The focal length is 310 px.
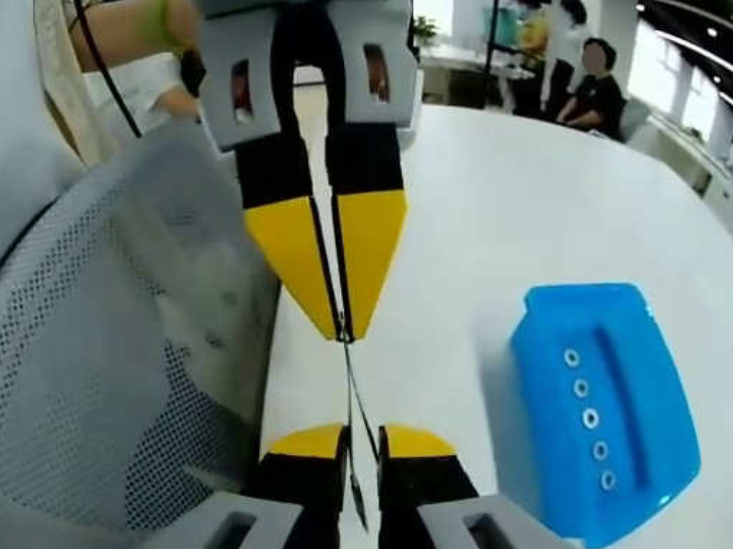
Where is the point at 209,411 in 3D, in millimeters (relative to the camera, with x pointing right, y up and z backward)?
(-115, -101, -187)

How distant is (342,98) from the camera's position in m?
0.08

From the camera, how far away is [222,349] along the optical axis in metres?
0.21

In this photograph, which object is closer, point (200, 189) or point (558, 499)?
point (558, 499)

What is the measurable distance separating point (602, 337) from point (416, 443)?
221 mm

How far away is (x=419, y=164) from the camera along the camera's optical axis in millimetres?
396

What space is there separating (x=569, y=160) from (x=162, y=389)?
26.63 inches

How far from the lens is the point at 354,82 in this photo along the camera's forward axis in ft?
0.27

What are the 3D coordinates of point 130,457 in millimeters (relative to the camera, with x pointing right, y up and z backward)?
(-146, -114, -120)

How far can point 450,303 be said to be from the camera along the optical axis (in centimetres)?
23.7

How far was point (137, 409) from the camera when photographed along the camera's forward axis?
0.14 metres

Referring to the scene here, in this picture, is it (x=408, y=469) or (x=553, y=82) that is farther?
(x=553, y=82)

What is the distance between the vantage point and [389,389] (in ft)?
0.62

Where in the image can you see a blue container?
(637, 441)

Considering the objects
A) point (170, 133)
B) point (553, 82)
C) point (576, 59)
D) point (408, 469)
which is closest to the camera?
point (408, 469)

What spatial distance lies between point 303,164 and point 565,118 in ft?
7.26

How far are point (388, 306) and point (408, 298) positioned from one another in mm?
18

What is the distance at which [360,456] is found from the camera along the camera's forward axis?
6.25 inches
